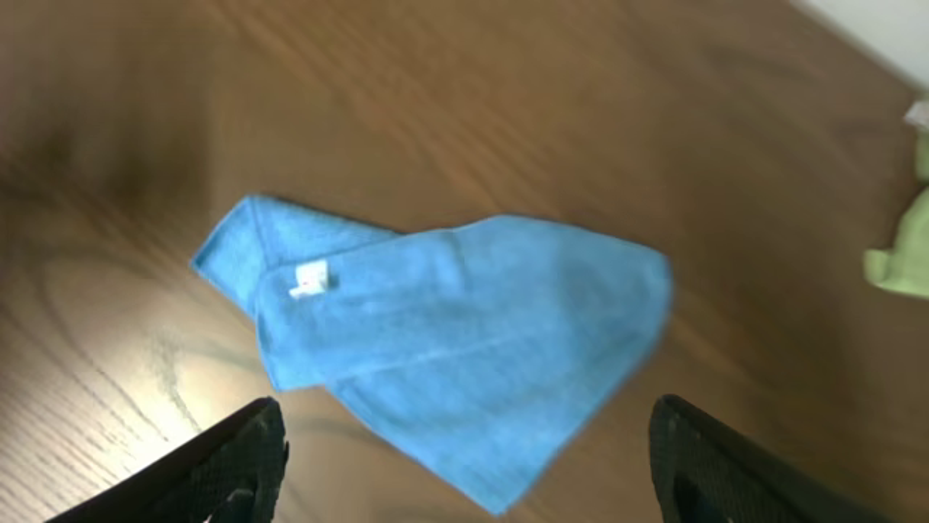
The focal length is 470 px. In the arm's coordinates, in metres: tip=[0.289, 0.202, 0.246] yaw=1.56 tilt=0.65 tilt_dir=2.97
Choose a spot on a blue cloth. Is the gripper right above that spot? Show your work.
Blue cloth: at (479, 329)
Going straight down, the gripper lands at: (419, 379)
Error right in the image ≈ 0.044 m
Error up in the image ≈ 0.036 m
Image right, in the arm's axes = (cos(yaw), sin(yaw)) = (cos(1.56), sin(1.56)) = (0.011, 1.000)
Image up, in the arm's axes = (-sin(yaw), cos(yaw)) = (-1.000, 0.011)
Move = error right × image right + error up × image up = 0.044 × (0.011, 1.000) + 0.036 × (-1.000, 0.011) = (-0.036, 0.044) m
Goal = tip + move = (0.289, 0.202) + (-0.036, 0.044) = (0.253, 0.246) m
Length of the move = √((-0.036)² + 0.044²) = 0.057 m
Lined up (within 0.02 m)? 0.057 ≥ 0.02, so no
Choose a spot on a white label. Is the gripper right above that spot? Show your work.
White label: at (311, 270)
Going straight down, the gripper lands at: (419, 379)
Error right in the image ≈ -0.081 m
Error up in the image ≈ 0.077 m
Image right, in the arm's axes = (cos(yaw), sin(yaw)) = (cos(1.56), sin(1.56)) = (0.011, 1.000)
Image up, in the arm's axes = (-sin(yaw), cos(yaw)) = (-1.000, 0.011)
Move = error right × image right + error up × image up = -0.081 × (0.011, 1.000) + 0.077 × (-1.000, 0.011) = (-0.078, -0.080) m
Goal = tip + move = (0.289, 0.202) + (-0.078, -0.080) = (0.211, 0.122) m
Length of the move = √((-0.078)² + (-0.080)²) = 0.112 m
Lined up (within 0.02 m)? 0.112 ≥ 0.02, so no
